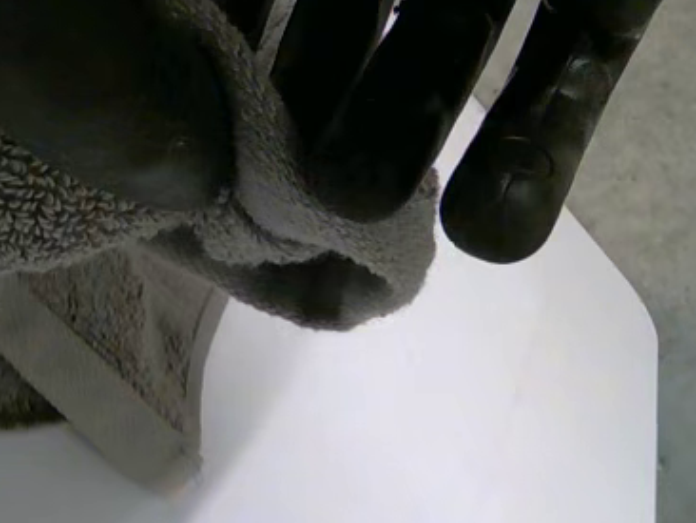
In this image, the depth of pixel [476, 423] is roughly 38 cm.
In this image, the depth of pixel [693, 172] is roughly 66 cm.
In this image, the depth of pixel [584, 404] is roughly 49 cm.
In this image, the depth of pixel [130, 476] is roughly 22 cm.
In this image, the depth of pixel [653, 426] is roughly 57 cm.
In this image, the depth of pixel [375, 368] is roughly 34 cm.
